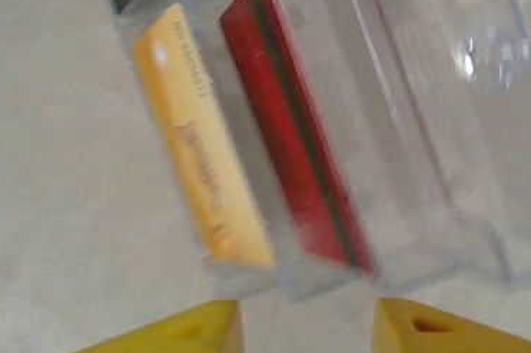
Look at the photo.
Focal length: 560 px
Measured at the fingertips, my distance to the thin credit card at <255, 27> is 9.6 centimeters.
